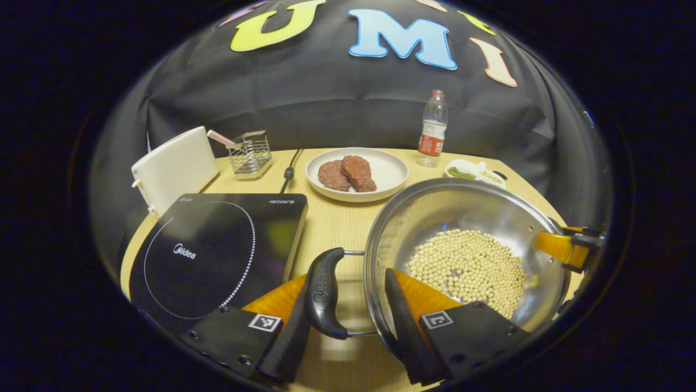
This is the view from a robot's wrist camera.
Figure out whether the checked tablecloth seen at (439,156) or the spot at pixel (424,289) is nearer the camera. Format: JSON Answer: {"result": null}
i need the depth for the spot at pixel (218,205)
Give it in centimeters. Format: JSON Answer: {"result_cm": 20.8}
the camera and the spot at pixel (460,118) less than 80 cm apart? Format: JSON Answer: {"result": true}
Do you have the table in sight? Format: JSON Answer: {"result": true}
